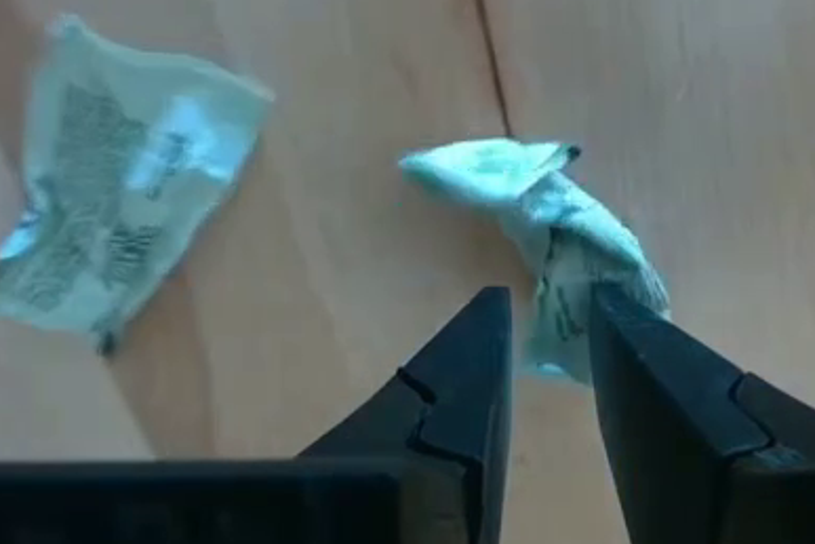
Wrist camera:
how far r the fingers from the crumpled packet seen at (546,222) That's about 17 millimeters.
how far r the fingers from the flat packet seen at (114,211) That's about 75 millimeters.
